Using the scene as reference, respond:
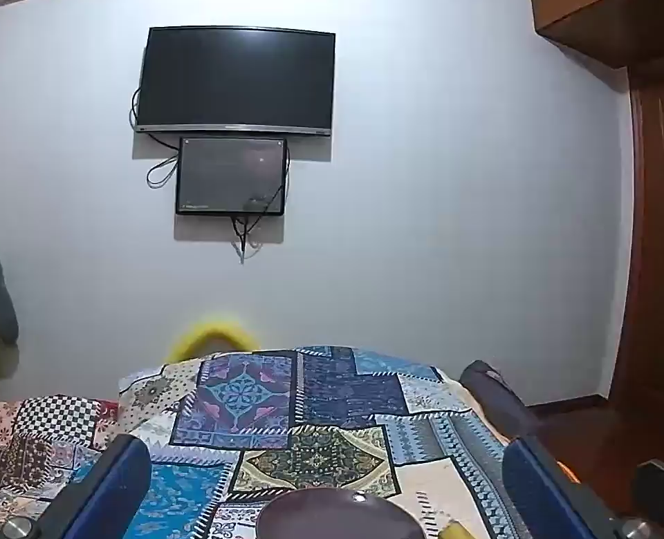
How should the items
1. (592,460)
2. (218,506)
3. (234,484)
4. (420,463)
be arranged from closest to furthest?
(218,506), (234,484), (420,463), (592,460)

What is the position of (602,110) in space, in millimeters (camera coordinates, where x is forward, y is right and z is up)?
(1917, 1495, 932)

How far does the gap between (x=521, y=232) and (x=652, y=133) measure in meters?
1.056

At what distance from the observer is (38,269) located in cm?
139.6

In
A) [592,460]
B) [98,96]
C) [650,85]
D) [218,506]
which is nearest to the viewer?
[218,506]

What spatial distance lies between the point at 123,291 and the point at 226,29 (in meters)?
1.082

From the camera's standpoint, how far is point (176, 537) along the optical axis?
0.382 metres

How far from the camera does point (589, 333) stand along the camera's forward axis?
6.667 ft

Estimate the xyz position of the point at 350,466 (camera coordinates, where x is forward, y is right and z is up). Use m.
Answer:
(0.587, 0.028, -0.292)

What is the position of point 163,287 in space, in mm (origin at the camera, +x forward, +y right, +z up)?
(1531, -639, -59)

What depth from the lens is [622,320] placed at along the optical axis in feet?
6.519

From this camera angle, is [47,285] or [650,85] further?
[650,85]

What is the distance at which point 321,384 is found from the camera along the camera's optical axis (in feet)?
2.698

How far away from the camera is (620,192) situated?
1.989m

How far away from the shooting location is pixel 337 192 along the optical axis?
5.392 ft

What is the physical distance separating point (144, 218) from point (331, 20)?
3.595 feet

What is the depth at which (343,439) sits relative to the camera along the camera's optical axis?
0.662m

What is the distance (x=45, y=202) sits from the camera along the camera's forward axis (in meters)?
1.383

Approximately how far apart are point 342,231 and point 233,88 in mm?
695

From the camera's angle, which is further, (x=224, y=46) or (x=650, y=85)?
(x=650, y=85)

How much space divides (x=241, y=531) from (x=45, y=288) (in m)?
1.455

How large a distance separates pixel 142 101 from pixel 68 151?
1.189 ft

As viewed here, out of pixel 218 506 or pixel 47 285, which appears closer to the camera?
pixel 218 506
